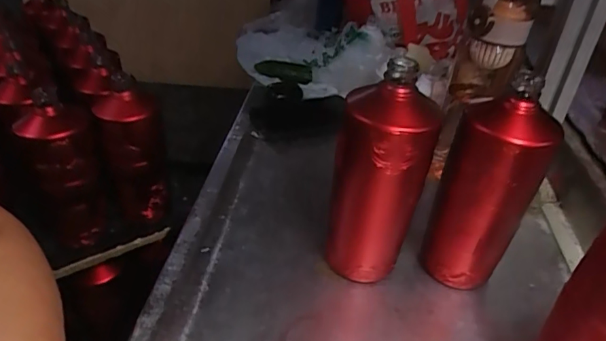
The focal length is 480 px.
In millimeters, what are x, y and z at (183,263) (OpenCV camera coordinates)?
(-117, 91, 470)

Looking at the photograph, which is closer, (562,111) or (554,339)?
(554,339)

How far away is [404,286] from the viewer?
19.58 inches

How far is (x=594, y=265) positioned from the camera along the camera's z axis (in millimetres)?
318

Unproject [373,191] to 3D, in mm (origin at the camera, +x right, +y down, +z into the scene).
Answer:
(65, 19, 439)

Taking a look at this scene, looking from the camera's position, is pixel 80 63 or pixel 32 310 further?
pixel 80 63

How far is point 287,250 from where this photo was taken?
19.96 inches

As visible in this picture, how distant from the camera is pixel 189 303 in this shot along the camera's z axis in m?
0.433

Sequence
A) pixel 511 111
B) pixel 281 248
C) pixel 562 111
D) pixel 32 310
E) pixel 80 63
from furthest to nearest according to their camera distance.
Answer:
pixel 80 63 → pixel 562 111 → pixel 281 248 → pixel 511 111 → pixel 32 310

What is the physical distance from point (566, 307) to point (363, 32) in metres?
0.670

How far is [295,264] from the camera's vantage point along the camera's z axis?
0.491m

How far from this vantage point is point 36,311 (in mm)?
282

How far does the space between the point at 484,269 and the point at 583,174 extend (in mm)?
306

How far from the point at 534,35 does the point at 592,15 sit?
72 millimetres

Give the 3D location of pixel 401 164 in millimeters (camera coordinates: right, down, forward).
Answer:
(82, -5, 399)

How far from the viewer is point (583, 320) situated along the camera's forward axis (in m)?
0.332

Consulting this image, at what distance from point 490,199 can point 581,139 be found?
18.71 inches

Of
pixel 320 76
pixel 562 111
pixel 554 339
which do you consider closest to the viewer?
pixel 554 339

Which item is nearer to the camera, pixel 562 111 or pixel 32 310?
pixel 32 310

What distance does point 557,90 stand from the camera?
61.2 centimetres

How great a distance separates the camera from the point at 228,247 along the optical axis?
1.651 ft

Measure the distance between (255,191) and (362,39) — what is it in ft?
1.545

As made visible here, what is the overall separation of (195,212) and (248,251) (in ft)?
0.256
